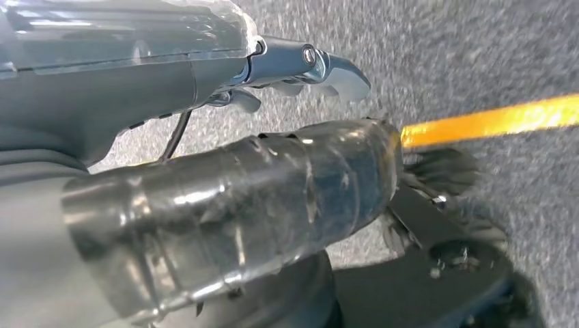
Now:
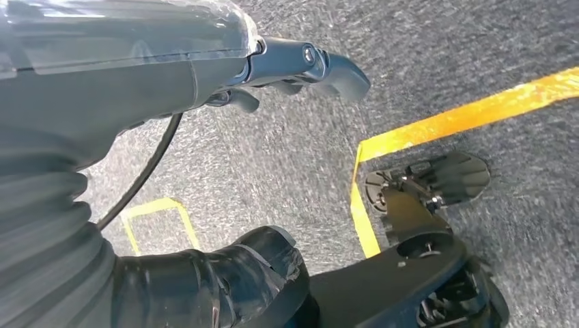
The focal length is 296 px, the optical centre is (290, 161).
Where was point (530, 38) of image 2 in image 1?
out of view
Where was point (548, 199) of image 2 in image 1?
out of view
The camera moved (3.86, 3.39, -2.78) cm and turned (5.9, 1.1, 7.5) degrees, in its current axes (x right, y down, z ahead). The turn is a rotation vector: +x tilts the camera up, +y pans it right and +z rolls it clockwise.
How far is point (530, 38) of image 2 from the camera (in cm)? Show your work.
In image 1: out of view, so can't triangulate
Estimated depth ≈ 28.6 cm
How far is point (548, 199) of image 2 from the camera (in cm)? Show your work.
In image 1: out of view, so can't triangulate
Estimated depth ≈ 31.5 cm
